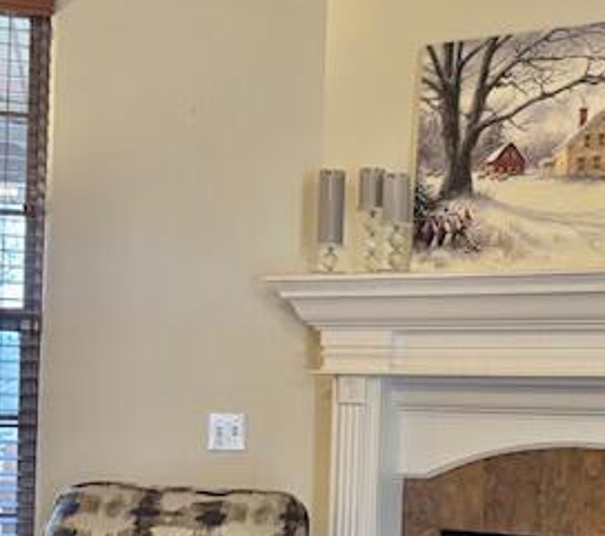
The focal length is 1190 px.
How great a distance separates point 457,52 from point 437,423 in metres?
0.99

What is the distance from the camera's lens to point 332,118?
3402mm

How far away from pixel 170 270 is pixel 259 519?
796 millimetres

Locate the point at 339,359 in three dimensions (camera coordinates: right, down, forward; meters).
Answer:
(0.10, 0.24, 3.16)

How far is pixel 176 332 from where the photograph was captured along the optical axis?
3.32 meters

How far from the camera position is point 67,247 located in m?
3.34

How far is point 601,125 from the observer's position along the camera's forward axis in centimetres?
301

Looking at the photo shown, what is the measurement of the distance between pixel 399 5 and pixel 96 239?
1.05m

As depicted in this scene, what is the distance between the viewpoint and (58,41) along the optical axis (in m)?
3.39

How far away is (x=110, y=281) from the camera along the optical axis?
333 cm

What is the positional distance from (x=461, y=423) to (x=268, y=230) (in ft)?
2.51

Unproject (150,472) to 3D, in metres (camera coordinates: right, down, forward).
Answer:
(-0.42, 0.57, 3.28)

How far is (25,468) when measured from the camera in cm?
328

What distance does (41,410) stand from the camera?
3284mm

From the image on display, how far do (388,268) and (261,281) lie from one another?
371mm

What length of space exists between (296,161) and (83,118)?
0.60 metres

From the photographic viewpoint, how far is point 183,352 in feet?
10.9

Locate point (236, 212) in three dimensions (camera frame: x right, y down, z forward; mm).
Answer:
(-183, -152, 3368)
